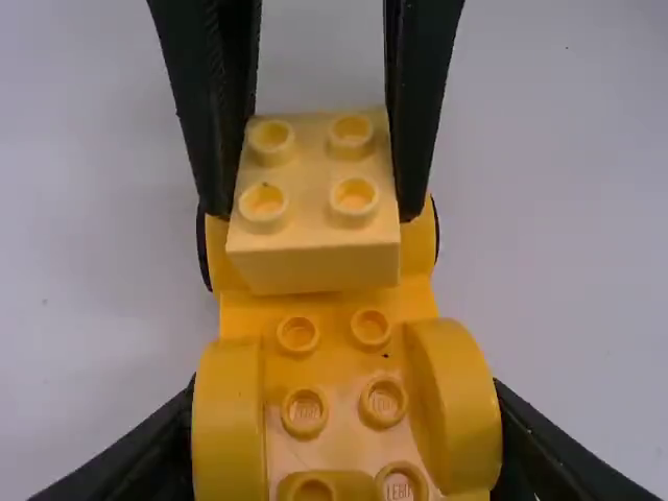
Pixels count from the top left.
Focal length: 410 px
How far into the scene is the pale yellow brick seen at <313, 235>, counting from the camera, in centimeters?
7.7
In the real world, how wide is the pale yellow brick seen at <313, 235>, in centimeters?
3.1
